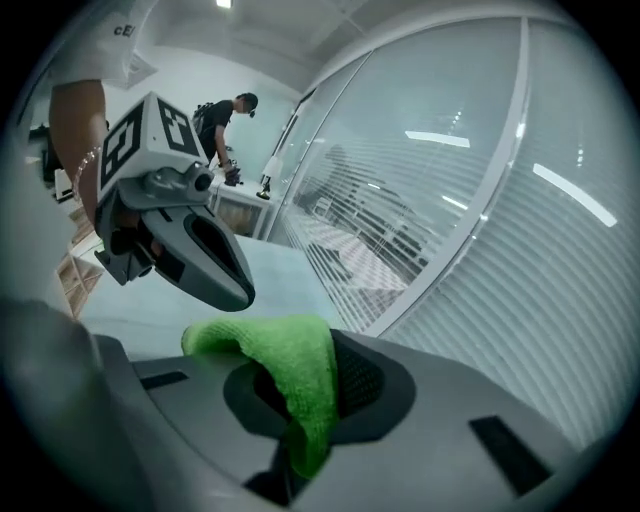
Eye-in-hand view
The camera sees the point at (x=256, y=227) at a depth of 54.8 inches.
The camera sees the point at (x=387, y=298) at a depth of 13.8 inches.
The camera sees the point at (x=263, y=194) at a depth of 50.1 inches.
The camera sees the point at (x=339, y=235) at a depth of 22.1 inches.
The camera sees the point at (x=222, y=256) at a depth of 5.0 inches.
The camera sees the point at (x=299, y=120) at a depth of 56.7 inches.
